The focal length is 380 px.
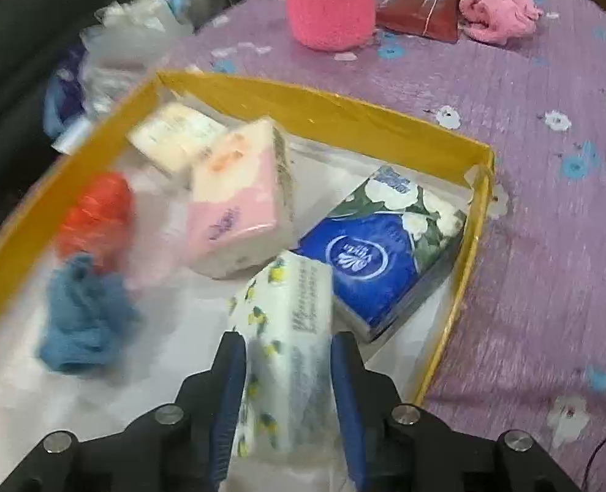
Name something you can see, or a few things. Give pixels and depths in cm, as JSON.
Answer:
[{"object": "pink cloth", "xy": [497, 4], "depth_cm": 26.3}, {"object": "blue knitted cloth", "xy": [84, 317], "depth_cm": 14.7}, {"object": "lemon-print tissue pack", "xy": [289, 310], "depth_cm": 12.1}, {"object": "blue tissue pack", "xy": [369, 261], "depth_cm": 14.9}, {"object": "dark red pouch", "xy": [421, 7], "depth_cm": 28.8}, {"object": "yellow-rimmed tray", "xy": [326, 108], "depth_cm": 19.7}]

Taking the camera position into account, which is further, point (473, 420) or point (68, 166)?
point (68, 166)

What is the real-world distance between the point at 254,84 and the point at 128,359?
0.17 metres

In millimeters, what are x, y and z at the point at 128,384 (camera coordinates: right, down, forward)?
(-83, 67, 159)

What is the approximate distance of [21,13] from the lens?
645mm

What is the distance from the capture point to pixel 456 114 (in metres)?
0.23

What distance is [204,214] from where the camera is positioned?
17.3cm

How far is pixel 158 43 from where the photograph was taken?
725 millimetres

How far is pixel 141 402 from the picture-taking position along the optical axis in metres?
0.15

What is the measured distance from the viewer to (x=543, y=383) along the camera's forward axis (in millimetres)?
135

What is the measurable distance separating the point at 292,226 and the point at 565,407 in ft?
0.50

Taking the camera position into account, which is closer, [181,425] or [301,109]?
[181,425]

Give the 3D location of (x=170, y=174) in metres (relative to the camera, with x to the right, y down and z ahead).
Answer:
(-0.078, -0.042, 0.210)

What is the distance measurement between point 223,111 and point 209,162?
0.205ft

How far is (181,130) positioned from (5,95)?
2.846ft

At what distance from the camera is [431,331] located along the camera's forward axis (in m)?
0.15

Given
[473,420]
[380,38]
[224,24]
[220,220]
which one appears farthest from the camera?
[224,24]

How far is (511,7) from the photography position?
0.854ft
